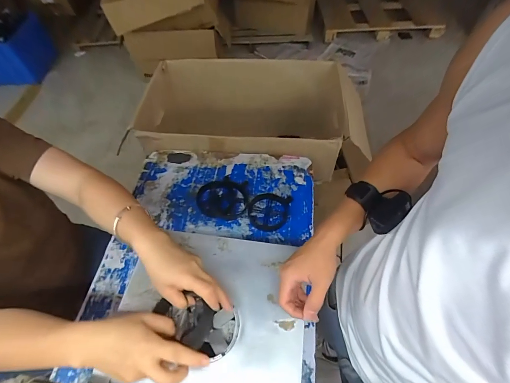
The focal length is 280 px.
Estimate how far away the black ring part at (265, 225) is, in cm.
71.5
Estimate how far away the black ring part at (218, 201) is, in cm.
73.2
